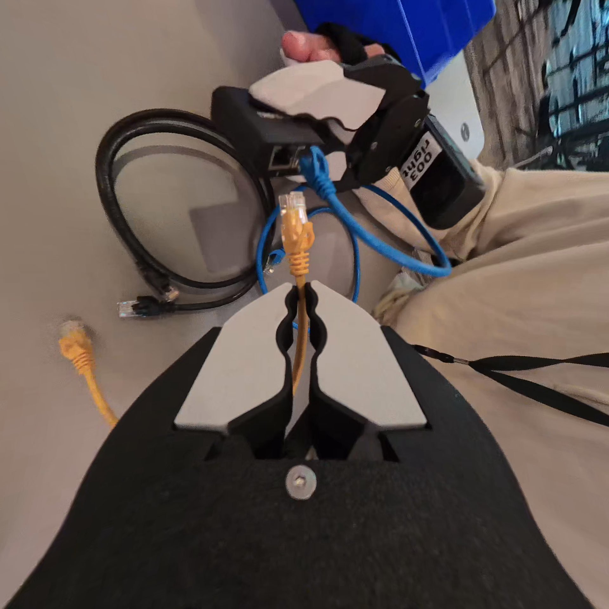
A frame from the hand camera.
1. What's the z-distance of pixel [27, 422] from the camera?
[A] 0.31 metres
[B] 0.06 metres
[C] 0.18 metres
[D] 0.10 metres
C
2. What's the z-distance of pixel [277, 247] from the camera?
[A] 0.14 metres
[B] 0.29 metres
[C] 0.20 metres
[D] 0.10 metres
B
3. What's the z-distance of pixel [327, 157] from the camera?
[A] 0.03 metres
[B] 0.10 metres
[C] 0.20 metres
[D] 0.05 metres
C
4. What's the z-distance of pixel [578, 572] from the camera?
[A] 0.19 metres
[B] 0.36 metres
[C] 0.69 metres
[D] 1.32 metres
A
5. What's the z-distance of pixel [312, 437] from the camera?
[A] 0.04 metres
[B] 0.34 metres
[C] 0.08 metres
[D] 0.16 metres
B
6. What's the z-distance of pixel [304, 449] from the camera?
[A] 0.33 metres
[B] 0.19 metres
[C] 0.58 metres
A
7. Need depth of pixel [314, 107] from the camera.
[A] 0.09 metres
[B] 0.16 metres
B
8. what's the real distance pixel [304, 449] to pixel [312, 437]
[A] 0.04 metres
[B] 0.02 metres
B
